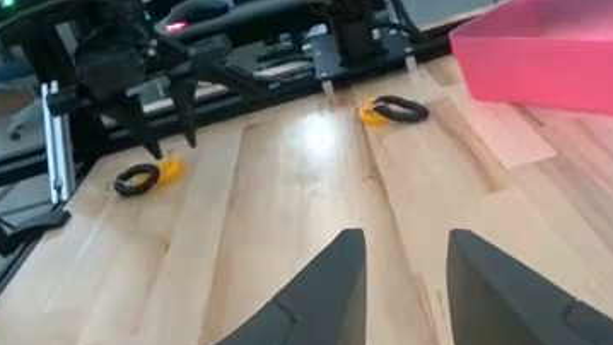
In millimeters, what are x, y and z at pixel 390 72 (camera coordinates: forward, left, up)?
(689, -107, 126)

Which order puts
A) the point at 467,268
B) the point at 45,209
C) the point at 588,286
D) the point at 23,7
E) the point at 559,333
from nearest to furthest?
the point at 559,333, the point at 467,268, the point at 588,286, the point at 23,7, the point at 45,209

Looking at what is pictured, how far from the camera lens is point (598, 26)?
57.6cm

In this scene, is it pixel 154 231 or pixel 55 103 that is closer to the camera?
pixel 154 231

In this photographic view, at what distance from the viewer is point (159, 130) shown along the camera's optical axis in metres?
0.721

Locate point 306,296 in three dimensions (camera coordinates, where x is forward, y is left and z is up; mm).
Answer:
(76, 0, -17)

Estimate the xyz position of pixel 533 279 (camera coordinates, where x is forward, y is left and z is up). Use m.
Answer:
(0.080, -0.034, -0.016)

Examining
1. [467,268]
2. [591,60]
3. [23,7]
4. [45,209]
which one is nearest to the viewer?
[467,268]

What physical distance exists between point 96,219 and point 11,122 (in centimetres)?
456.2

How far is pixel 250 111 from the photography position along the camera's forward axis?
71.2 cm

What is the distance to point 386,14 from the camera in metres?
0.720

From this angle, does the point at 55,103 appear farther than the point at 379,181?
Yes

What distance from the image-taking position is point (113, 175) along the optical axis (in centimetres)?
66.2

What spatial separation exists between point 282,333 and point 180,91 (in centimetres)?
50.9

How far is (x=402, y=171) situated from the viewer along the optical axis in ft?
1.505

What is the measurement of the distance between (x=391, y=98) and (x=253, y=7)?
21.23 inches

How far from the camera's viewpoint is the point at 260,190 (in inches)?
20.00

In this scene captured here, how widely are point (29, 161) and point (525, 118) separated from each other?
607 mm

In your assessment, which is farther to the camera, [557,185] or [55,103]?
[55,103]

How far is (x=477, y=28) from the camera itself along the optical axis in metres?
0.540

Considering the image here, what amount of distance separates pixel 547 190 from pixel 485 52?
0.574 ft

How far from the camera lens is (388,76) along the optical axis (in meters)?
0.678

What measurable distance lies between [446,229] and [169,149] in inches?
16.16
